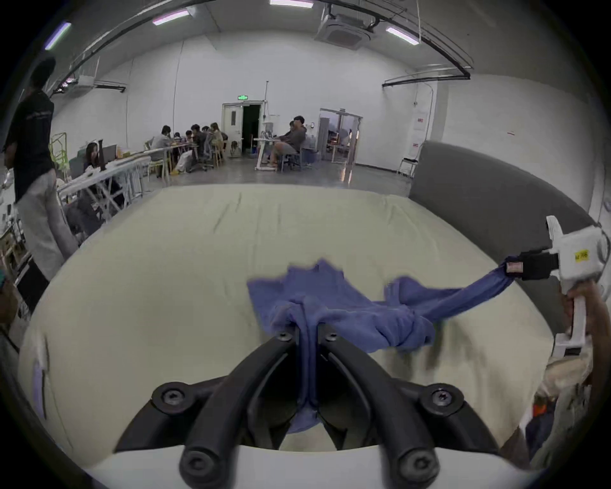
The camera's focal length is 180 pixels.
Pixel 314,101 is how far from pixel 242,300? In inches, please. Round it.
Approximately 281 inches.

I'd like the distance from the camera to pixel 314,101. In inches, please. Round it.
Roughly 204 inches from the viewpoint.

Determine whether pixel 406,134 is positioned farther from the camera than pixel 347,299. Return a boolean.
true

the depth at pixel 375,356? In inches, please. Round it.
11 inches.

